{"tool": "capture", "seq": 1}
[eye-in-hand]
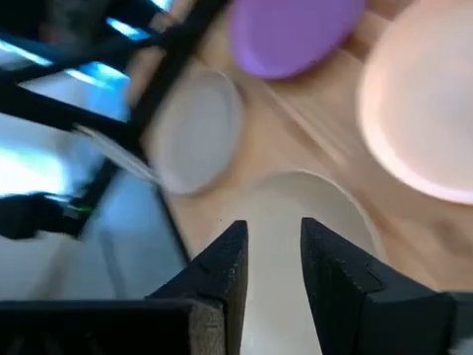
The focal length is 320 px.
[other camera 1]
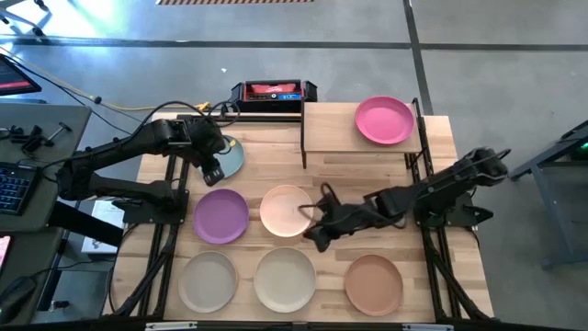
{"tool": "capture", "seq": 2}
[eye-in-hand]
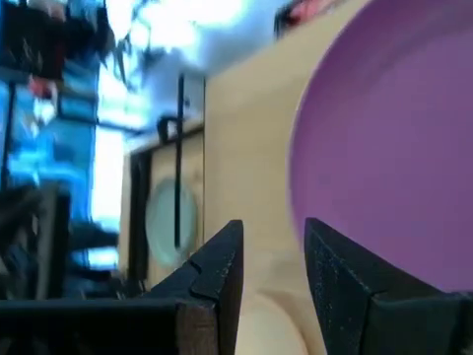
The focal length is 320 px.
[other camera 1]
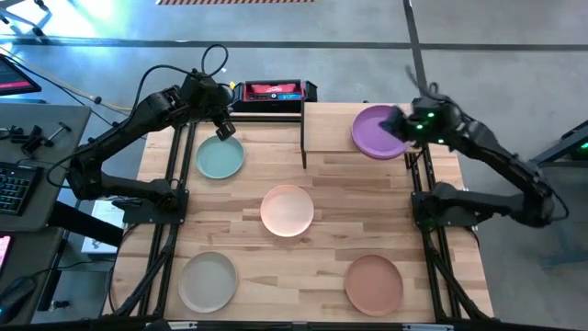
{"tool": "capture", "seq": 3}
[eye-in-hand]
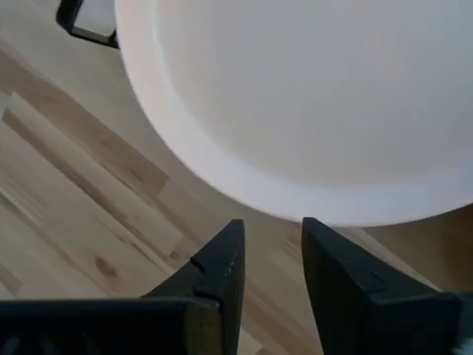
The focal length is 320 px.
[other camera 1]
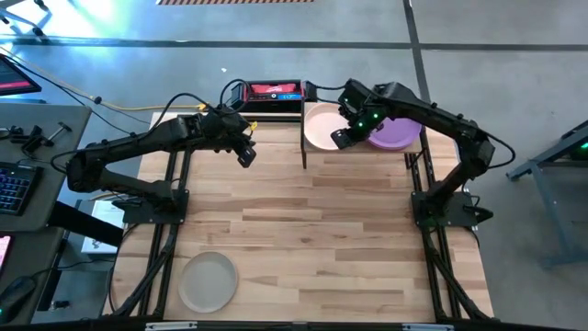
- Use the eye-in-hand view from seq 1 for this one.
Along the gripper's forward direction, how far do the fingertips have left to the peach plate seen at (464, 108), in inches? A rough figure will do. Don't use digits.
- six inches
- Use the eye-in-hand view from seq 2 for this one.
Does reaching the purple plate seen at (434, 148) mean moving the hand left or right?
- right
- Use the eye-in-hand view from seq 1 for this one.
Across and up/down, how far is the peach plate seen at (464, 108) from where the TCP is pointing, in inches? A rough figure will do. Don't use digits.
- right by six inches, up by one inch
